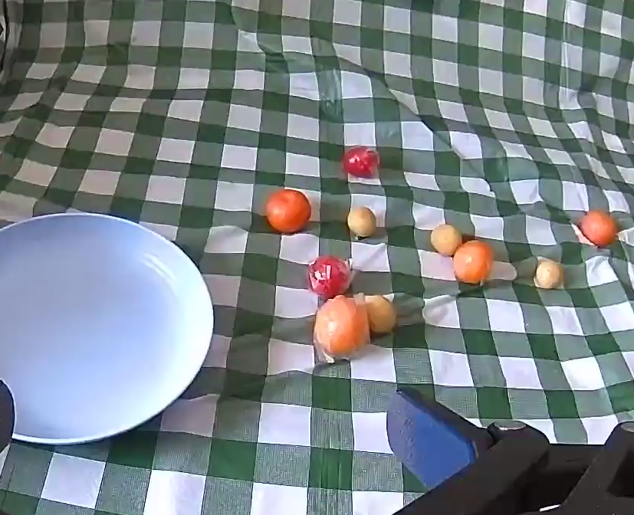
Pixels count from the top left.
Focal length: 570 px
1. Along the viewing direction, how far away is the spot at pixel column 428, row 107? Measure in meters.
~0.624 meters
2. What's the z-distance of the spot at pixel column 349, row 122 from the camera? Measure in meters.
~0.598 meters
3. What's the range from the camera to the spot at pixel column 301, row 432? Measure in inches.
~13.9 inches
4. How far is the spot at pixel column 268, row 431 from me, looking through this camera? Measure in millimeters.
~348 millimeters
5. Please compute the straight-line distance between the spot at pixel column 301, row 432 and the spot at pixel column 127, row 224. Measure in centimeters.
~20.3 centimeters
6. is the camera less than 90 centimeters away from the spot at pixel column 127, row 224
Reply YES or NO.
YES
